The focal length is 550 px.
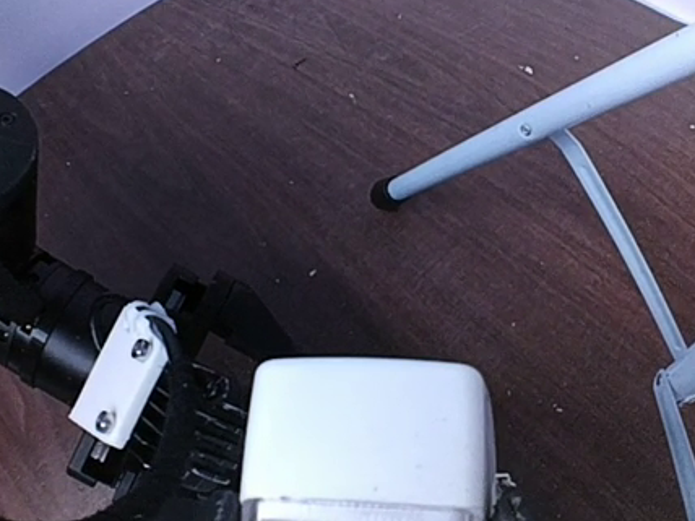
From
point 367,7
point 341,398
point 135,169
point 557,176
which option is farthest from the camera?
point 367,7

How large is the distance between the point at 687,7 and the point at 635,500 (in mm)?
457

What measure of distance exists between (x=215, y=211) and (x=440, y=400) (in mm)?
297

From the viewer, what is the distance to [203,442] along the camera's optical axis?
0.148 metres

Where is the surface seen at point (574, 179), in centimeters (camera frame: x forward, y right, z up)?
(34.3, 15.1, 5.3)

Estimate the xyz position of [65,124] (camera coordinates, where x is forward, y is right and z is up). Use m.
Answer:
(0.425, -0.245, 0.114)

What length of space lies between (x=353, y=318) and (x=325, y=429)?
0.743 feet

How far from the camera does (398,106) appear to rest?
391 mm

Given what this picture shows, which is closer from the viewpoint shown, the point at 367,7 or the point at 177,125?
the point at 177,125

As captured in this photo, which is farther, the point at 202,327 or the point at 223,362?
the point at 223,362

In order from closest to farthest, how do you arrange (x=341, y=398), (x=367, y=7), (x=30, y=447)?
(x=341, y=398) < (x=30, y=447) < (x=367, y=7)

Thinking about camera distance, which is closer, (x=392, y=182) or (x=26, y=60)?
(x=392, y=182)

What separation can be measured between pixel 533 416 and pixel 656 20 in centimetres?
39.3

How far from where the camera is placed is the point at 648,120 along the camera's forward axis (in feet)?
1.188

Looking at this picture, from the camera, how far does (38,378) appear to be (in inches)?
7.43

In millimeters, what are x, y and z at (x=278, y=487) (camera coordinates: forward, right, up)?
(79, -10, -35)

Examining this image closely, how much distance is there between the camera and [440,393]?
0.279 feet

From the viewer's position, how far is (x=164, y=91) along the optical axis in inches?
16.87

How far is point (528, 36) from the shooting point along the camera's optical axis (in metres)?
0.422

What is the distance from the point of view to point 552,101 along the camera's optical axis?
7.11 inches

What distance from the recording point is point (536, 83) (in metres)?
0.392

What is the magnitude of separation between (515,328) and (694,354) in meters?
0.108

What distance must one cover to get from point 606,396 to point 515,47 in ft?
0.947
